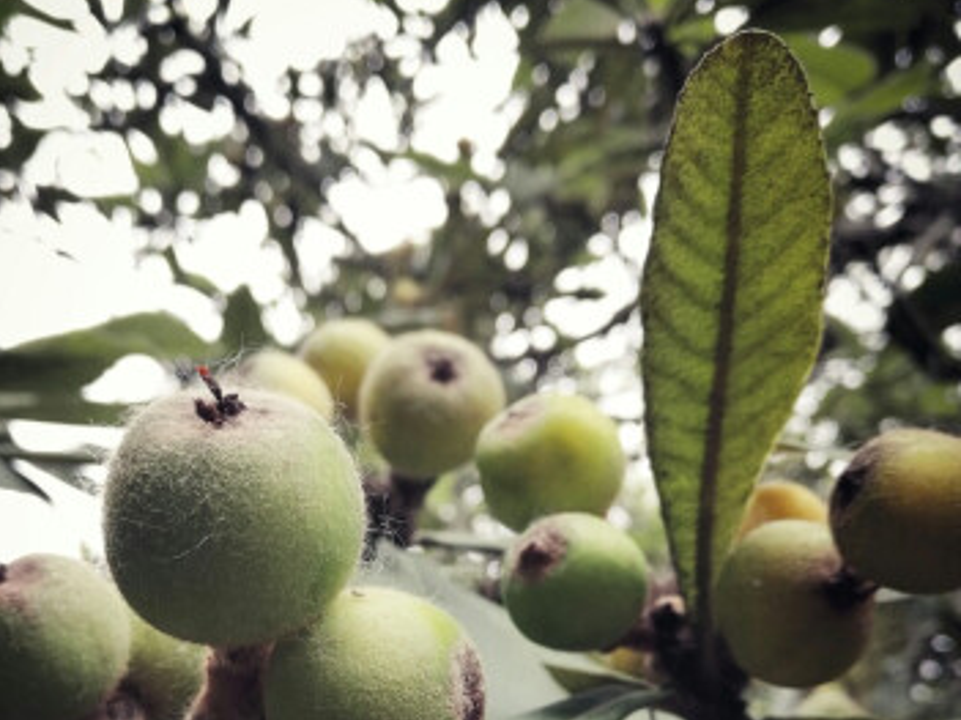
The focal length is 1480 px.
Roughly how far is the large green leaf @ (x=729, y=288) from the unripe fruit cluster @ (x=329, y=718) in the actual scene?
10.3 cm
depth of the large green leaf @ (x=729, y=288)
24.4 cm
distance from the leaf midrib @ (x=724, y=354) to point (x=431, y=661)?
8.6 cm
Is point (x=195, y=505) nearer the camera than the leaf midrib @ (x=724, y=354) is? (Y/N)
Y
Could you estimate how far the unripe fruit cluster @ (x=329, y=718) is from the camera?
19.6 cm
